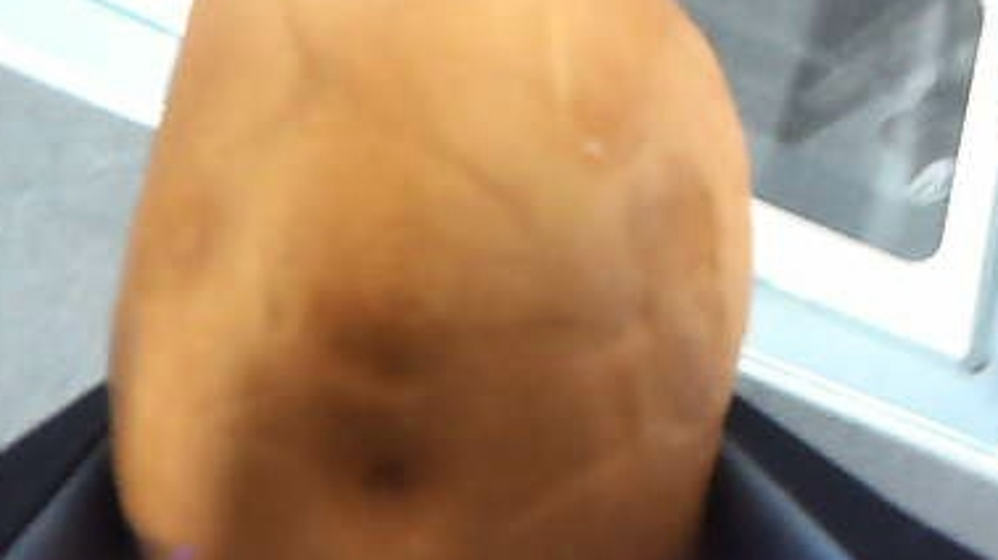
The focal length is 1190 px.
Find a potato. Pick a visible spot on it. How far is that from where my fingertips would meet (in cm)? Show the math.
Where the fingertips would meet: pixel (424, 389), depth ≈ 13.4 cm
Potato: pixel (436, 281), depth ≈ 8.3 cm
Ahead = object depth − fingertip depth = 8.3 − 13.4 = -5.1 cm
Right of the fingertips ≈ 0.1 cm
Down from the fingertips ≈ -1.7 cm
Straight-line distance = √(ahead² + right² + down²) = √((-5.1)² + 0.1² + (-1.7)²) = 5.4 cm
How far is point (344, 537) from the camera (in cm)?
8.6
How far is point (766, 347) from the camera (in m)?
0.28
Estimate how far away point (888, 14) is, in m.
0.36
